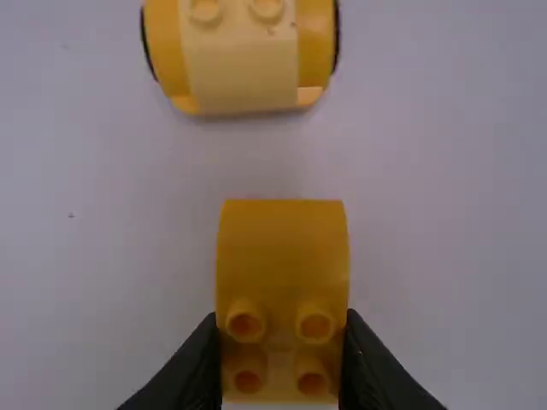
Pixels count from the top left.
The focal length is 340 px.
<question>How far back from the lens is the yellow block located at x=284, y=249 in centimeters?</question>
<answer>Measured from the camera, the yellow block located at x=284, y=249 is 8.1 centimeters away.</answer>
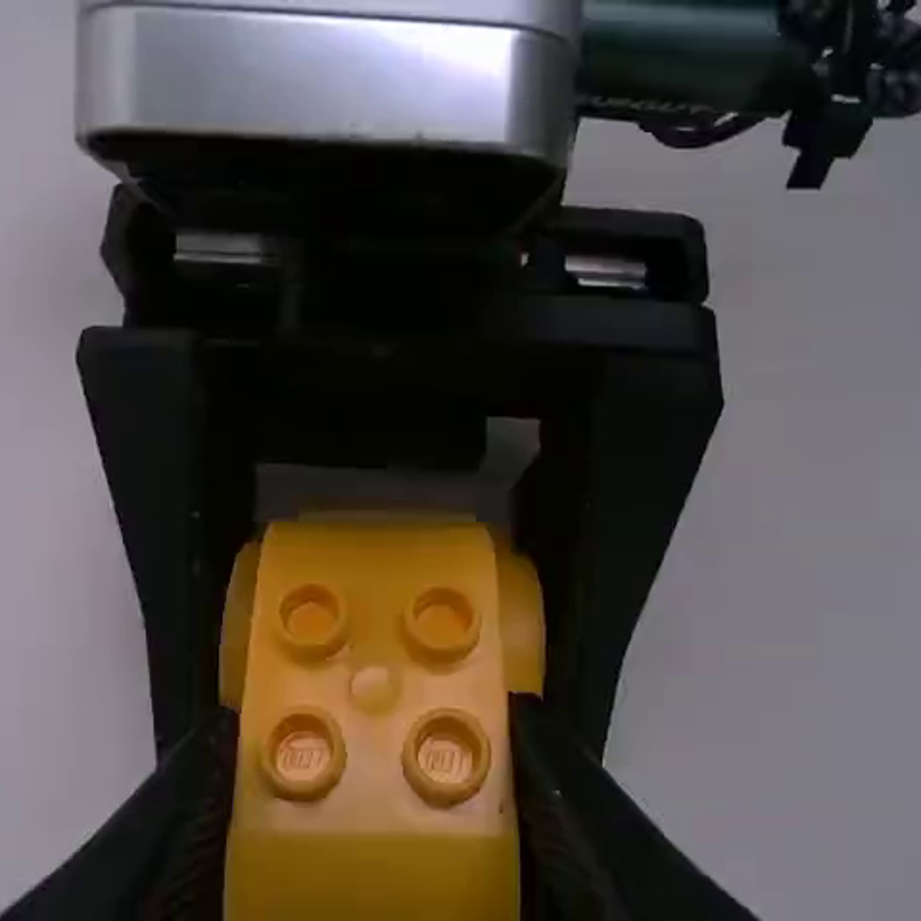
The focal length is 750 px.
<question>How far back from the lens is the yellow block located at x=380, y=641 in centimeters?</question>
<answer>Measured from the camera, the yellow block is 9.3 centimeters away.</answer>
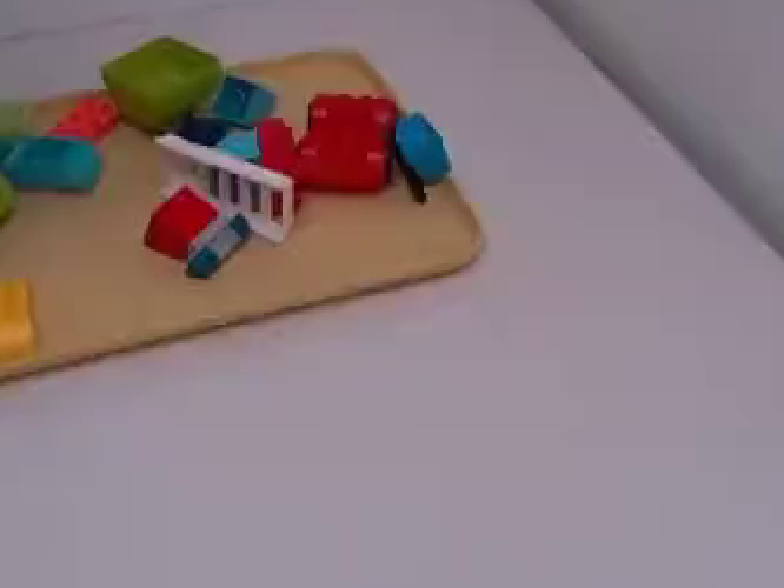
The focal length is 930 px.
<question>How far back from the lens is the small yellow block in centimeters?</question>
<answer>Measured from the camera, the small yellow block is 48.9 centimeters away.</answer>
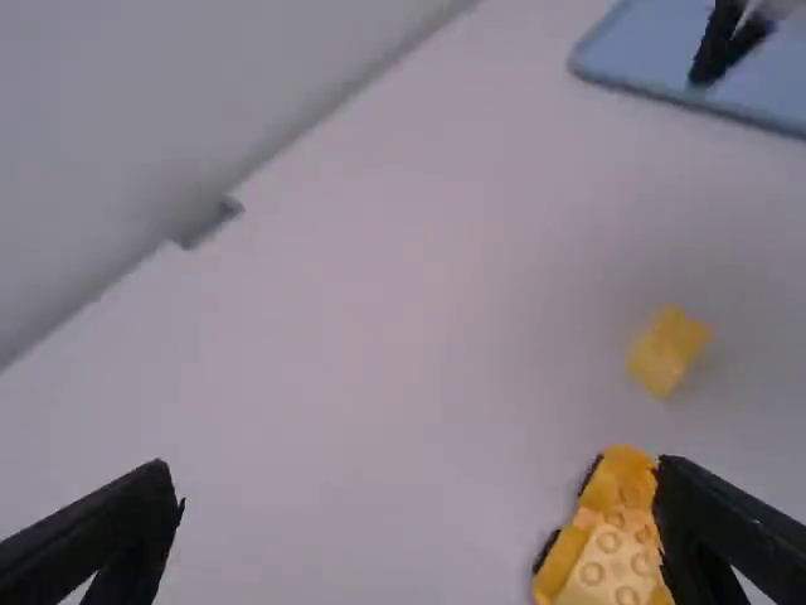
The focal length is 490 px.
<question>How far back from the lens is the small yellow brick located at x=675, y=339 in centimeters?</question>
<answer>Measured from the camera, the small yellow brick located at x=675, y=339 is 30.1 centimeters away.</answer>
